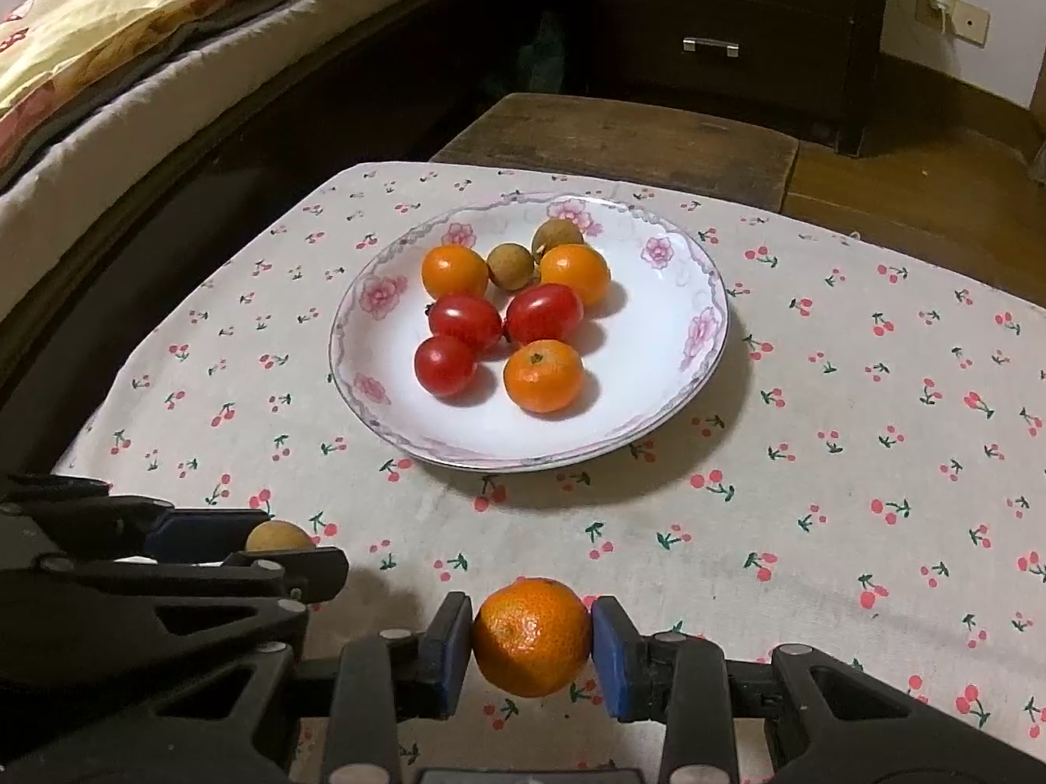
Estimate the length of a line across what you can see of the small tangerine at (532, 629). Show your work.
Physical size ~ 3.0 cm
Opposite edges: (532, 578), (532, 698)
Size in the image = 698 - 578 = 120 px
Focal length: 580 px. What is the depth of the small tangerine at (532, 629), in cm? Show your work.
Depth = focal length * physical size / size in the image = 580 * 3.0 / 120 = 14.5 cm
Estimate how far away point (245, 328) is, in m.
0.33
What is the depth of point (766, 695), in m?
0.08
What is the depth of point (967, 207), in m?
0.71
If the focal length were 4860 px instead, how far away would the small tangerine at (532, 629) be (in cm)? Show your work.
Depth = focal length * physical size / size in the image = 4860 * 3.0 / 120 = 121.5 cm
